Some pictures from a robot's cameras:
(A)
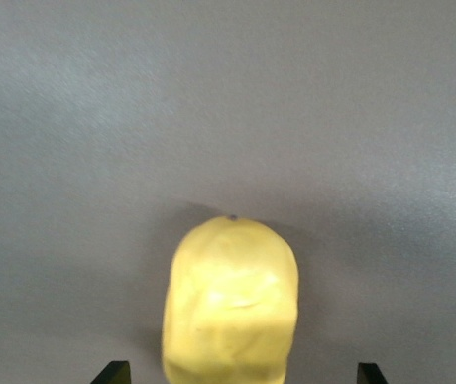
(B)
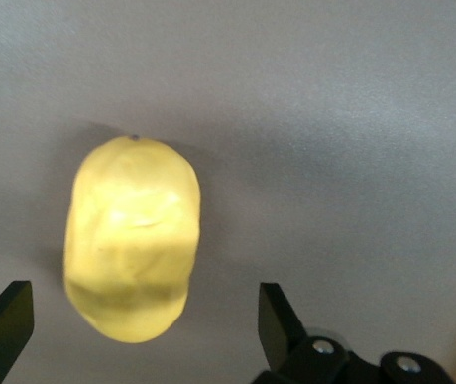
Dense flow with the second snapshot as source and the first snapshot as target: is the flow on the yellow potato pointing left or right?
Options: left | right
right
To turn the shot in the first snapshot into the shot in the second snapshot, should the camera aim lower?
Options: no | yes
yes
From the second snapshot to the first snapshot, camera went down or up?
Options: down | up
up
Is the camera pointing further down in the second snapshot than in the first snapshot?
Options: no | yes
yes
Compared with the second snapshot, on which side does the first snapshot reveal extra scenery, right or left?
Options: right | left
left
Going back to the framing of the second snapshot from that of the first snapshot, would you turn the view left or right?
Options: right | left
right
